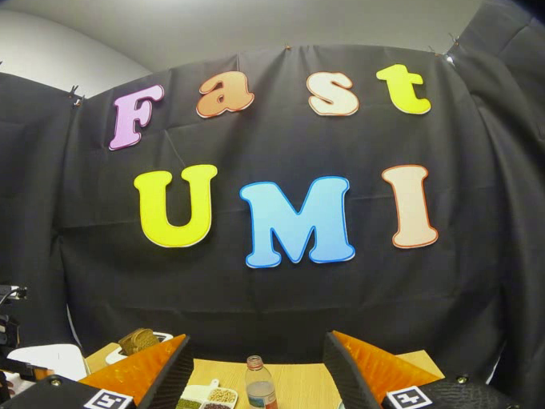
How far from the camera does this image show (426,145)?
778mm

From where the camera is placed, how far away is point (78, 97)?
909mm

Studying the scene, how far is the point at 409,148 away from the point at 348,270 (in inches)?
20.39

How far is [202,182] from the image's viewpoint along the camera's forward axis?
848 millimetres

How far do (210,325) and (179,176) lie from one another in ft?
1.97

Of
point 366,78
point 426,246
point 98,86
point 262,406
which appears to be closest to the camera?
point 262,406

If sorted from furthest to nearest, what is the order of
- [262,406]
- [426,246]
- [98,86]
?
[98,86] > [426,246] > [262,406]

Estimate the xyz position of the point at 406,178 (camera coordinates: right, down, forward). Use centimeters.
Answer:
(44.4, -10.5, 76.6)

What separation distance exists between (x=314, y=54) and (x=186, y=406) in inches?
57.03

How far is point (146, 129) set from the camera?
0.92 metres

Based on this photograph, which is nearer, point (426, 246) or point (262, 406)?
point (262, 406)

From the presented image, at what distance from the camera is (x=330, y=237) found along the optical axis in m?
0.77

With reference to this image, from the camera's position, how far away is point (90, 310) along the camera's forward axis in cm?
77.4

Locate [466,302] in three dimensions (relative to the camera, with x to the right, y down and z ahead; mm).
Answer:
(677, 352, 628)

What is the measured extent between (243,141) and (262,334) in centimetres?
74.3

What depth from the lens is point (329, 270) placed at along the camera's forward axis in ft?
2.46

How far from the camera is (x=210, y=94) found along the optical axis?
916 mm

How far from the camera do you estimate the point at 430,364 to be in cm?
47.4

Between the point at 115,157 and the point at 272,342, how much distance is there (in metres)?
1.01

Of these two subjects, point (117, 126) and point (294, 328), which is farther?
point (117, 126)

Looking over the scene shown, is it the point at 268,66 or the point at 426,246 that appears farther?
the point at 268,66

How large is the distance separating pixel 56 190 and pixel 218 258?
31.55 inches

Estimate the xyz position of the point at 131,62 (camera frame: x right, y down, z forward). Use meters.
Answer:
(-1.389, -1.723, 1.959)
